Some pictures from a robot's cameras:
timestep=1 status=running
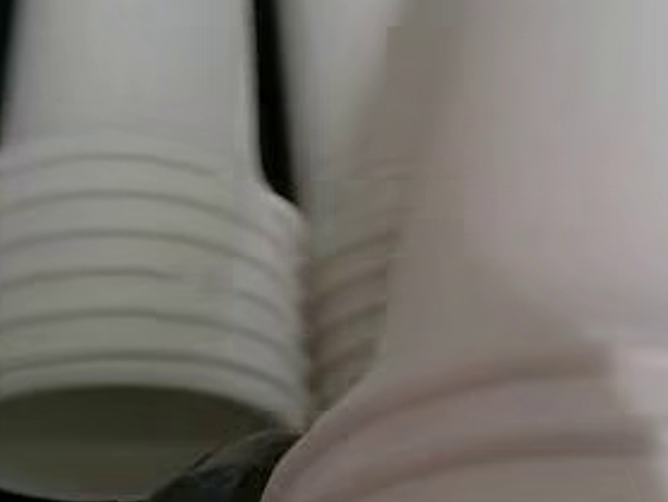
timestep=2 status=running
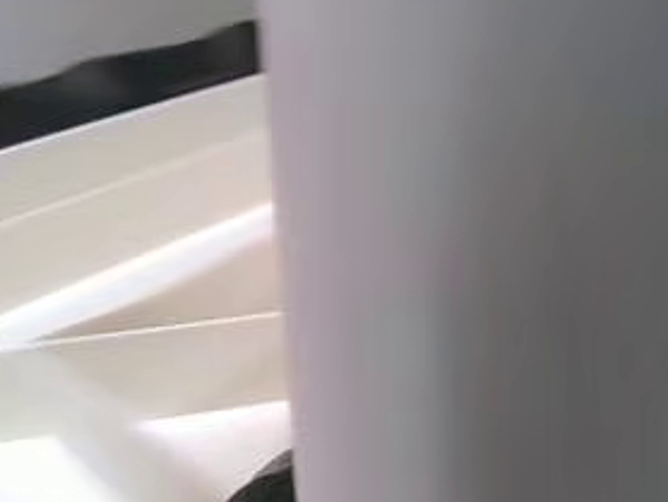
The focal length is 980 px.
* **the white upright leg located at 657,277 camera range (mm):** 46
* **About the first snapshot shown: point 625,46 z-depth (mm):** 83
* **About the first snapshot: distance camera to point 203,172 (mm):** 102
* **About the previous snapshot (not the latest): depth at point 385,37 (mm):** 122
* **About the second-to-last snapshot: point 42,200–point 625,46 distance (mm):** 55
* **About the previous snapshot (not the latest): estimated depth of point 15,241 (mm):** 95
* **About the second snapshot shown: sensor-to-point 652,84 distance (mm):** 44
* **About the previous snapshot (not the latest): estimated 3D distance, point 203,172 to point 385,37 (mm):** 33
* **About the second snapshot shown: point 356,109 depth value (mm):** 52
